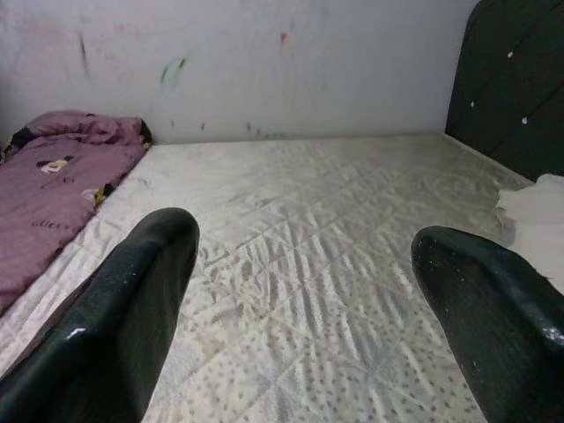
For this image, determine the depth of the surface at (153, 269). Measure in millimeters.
72 millimeters
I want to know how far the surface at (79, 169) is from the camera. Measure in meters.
1.12 meters
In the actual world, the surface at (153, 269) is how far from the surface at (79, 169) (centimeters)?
122 centimeters
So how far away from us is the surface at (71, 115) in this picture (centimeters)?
132 centimeters
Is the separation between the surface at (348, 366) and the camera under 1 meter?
yes
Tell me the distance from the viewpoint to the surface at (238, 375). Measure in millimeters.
511 millimeters
